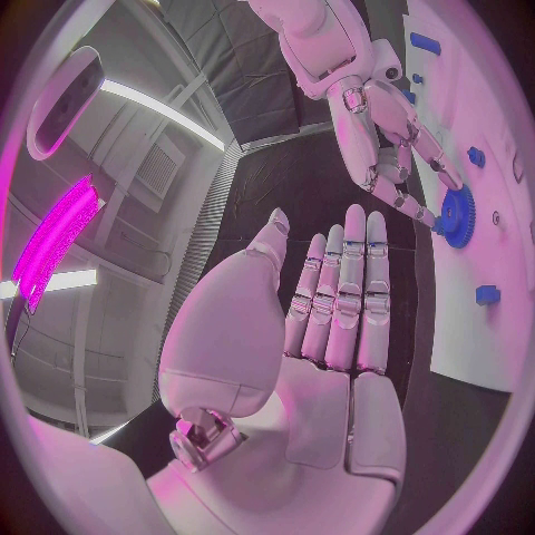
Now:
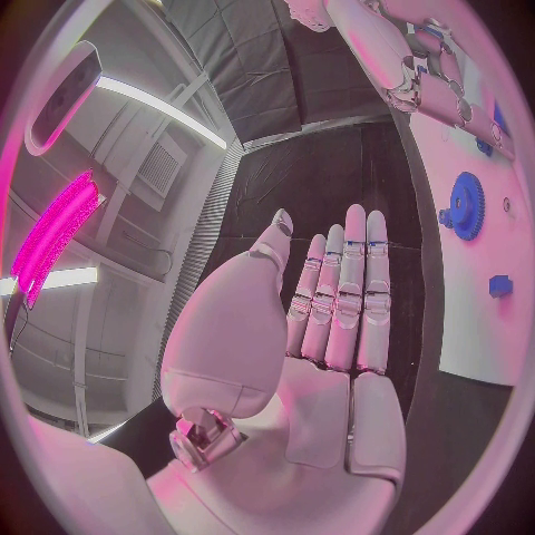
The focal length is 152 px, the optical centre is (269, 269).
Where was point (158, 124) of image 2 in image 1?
[156, 125]
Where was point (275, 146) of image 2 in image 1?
[273, 147]
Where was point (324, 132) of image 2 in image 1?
[322, 133]
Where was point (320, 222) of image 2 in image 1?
[319, 223]
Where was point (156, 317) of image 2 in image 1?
[155, 318]
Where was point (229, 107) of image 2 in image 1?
[227, 109]
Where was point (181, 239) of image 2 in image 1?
[179, 240]
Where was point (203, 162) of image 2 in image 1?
[201, 163]
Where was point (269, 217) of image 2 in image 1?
[266, 217]
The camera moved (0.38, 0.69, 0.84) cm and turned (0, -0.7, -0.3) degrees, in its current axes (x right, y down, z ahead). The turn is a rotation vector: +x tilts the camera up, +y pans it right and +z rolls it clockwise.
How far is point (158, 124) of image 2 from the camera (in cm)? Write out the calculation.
Match in image 1: (156, 125)
Lens distortion: too large to triangulate
Estimated depth ~ 125.7 cm
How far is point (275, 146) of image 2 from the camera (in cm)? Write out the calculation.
Match in image 1: (273, 147)
Lens distortion: too large to triangulate
Estimated depth ~ 125.0 cm
